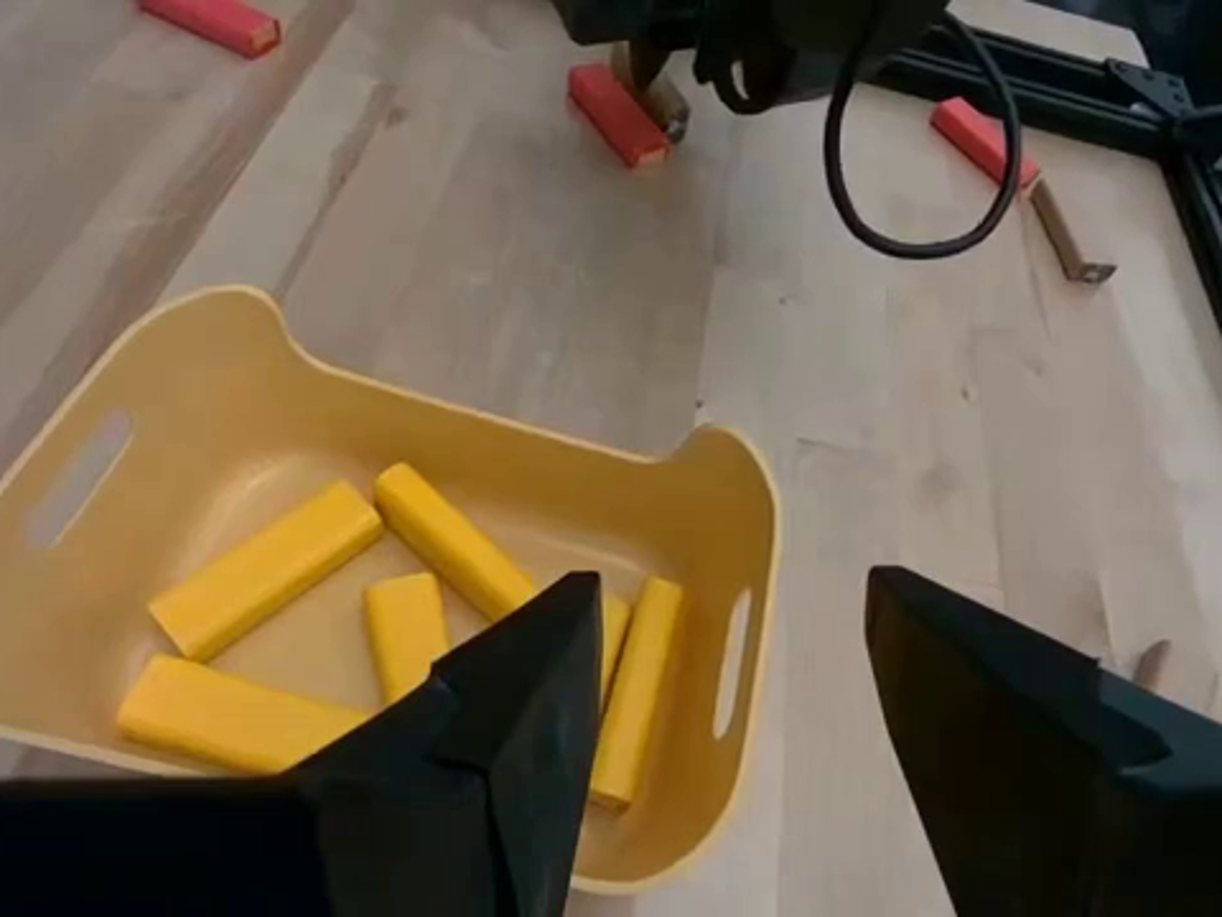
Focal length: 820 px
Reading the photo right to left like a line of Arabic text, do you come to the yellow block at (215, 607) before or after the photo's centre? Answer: after
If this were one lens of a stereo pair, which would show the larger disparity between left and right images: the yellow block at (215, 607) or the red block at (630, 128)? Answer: the yellow block
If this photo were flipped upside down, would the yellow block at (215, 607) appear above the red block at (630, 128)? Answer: yes
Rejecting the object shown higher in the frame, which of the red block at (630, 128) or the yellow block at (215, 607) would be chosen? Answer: the yellow block
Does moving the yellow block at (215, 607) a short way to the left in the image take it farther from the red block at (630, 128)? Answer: yes
